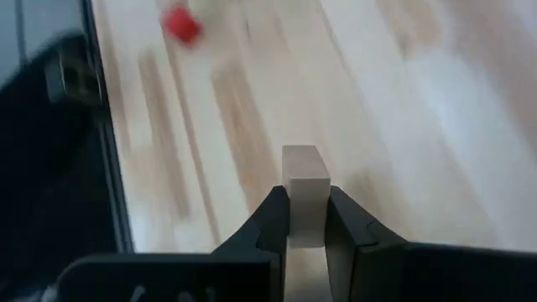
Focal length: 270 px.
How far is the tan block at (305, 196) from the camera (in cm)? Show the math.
Real span ~ 1.4 cm
Edges: (289, 196), (329, 196)
Span in pixels = 329 - 289 = 40 px
Depth = focal length * real span / span in pixels = 270 * 1.4 / 40 = 9.4 cm
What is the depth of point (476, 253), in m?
0.036
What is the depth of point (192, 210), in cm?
27.6
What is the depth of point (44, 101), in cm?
38.1
